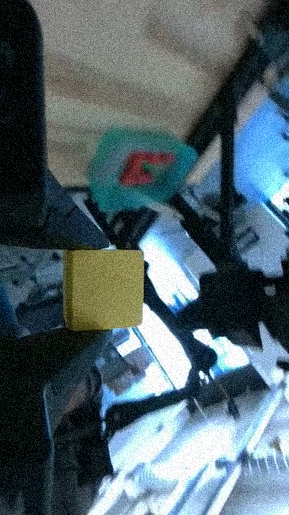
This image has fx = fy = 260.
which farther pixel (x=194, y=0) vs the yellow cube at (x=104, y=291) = Pixel (x=194, y=0)
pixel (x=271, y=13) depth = 38.8 cm
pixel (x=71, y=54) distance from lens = 28.6 cm
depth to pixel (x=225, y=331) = 18.4 cm
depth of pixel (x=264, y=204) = 424.2 cm
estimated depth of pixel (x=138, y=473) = 360.2 cm
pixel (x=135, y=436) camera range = 398.8 cm
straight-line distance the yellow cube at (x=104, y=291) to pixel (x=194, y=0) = 40.4 cm
